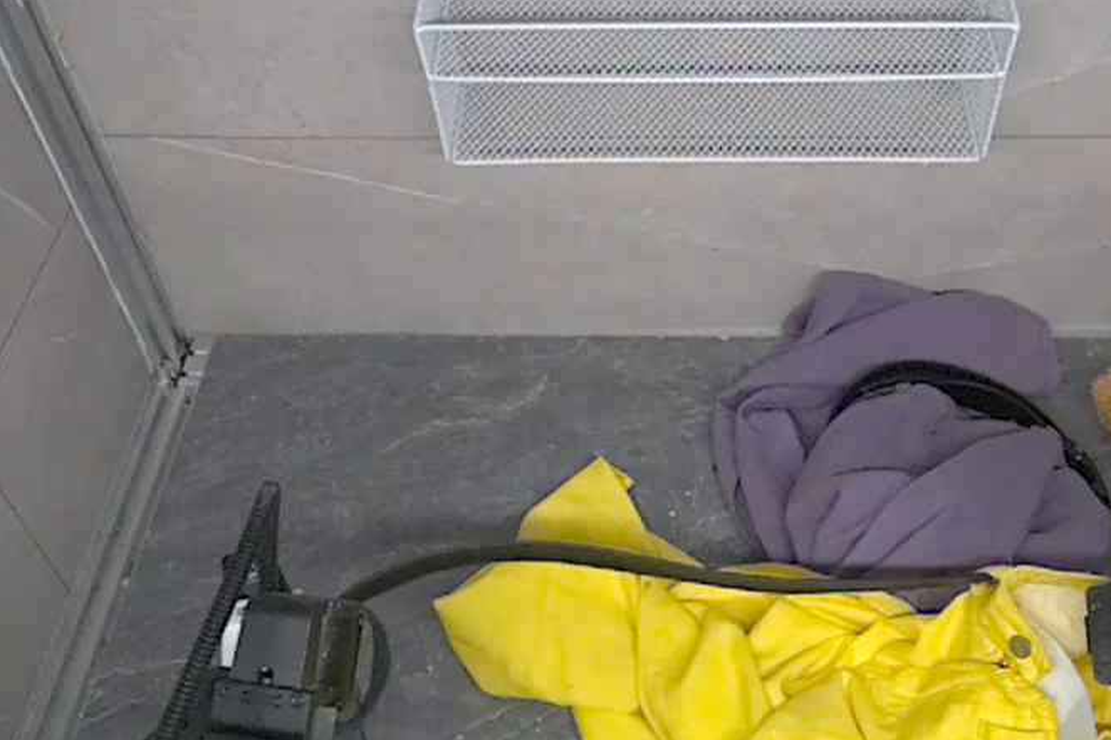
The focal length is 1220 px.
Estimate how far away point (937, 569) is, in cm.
95.1
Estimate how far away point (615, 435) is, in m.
1.16
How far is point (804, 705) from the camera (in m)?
0.91
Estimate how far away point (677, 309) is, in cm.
125.4
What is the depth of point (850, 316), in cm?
118.6
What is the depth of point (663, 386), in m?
1.20
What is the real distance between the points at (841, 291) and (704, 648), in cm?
42.3
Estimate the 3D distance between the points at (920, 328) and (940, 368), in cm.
6.3
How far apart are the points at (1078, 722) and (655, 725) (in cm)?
30.5
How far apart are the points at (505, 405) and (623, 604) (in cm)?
28.6
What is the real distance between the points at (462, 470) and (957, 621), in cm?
48.0
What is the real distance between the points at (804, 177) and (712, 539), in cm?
34.4
